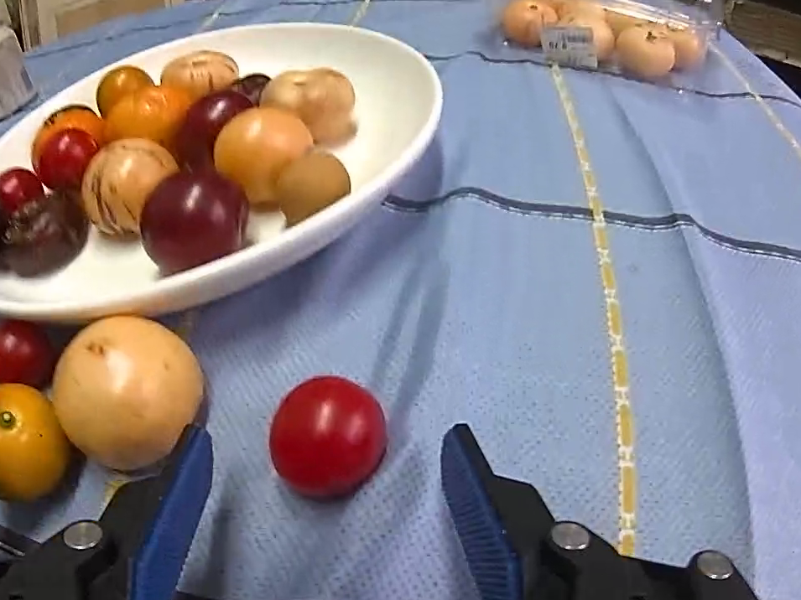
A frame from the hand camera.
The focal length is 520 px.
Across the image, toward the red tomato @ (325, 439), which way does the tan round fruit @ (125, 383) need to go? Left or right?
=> right
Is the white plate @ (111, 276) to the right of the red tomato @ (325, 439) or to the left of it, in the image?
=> left
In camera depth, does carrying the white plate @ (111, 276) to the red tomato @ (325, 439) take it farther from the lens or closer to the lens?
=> closer
